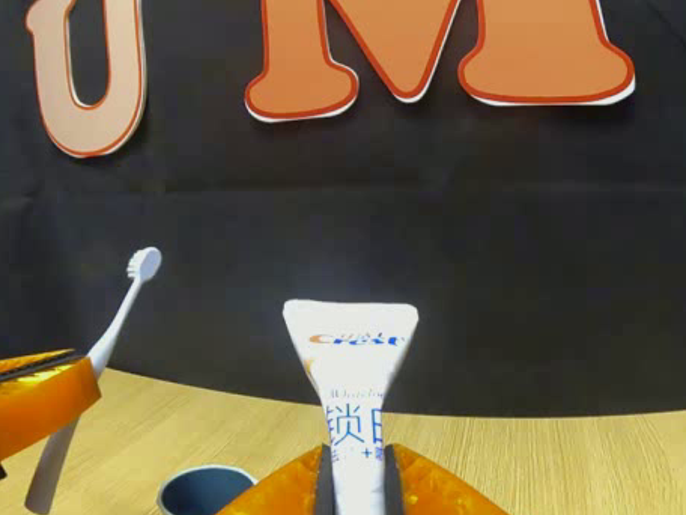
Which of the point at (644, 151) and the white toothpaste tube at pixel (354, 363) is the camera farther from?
The point at (644, 151).
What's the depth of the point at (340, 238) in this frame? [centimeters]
51.0 cm.
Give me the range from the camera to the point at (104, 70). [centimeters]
54.3 cm.
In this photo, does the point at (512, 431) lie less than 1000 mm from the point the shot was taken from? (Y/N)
Y.
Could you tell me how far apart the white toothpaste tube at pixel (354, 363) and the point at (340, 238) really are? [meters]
0.360 m.
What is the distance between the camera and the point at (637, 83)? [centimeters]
35.8 cm.
